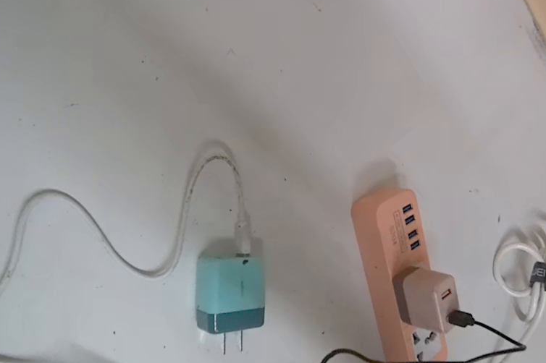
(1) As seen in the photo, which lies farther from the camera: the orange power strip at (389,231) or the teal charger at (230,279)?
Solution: the orange power strip
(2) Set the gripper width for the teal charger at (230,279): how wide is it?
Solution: 4.4cm
